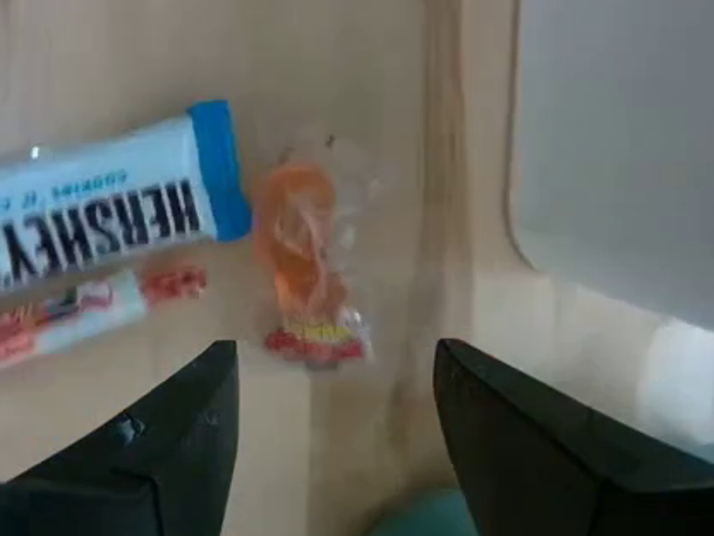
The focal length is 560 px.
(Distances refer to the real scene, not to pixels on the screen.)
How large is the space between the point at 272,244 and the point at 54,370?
62mm

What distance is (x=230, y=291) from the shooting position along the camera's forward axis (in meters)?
0.143

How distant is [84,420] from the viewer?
13.2 centimetres

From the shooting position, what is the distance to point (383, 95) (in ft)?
0.511

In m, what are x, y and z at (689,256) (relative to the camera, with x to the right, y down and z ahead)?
(0.068, -0.002, 0.123)

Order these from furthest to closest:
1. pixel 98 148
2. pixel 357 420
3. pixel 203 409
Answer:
pixel 357 420, pixel 98 148, pixel 203 409

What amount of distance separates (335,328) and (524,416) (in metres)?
0.086

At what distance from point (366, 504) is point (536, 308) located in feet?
0.273

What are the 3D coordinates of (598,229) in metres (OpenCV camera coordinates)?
(0.059, -0.010, 0.146)

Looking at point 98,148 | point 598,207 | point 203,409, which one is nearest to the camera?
point 203,409

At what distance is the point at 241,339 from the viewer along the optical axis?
0.147 m

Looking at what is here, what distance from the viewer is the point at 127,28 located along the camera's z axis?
125 millimetres

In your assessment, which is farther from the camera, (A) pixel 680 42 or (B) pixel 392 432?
(B) pixel 392 432

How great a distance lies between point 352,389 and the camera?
16.4 centimetres

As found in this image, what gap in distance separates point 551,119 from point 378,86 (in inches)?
1.91

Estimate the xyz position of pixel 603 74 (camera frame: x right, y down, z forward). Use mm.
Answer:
(59, -47, 142)

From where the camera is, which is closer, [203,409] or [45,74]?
[203,409]

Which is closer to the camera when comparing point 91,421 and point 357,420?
point 91,421

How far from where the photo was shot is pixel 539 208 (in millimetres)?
166

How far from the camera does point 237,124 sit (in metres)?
0.139

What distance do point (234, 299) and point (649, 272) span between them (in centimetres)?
10.0

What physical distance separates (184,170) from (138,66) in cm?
2.8

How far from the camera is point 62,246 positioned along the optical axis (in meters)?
0.115
